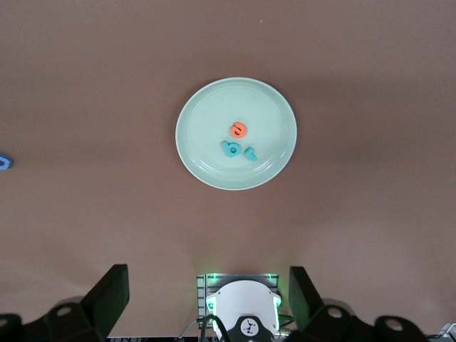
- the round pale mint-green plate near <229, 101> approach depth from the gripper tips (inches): 11.6
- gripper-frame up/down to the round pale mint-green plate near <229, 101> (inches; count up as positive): 5.5
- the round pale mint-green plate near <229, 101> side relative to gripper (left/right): right
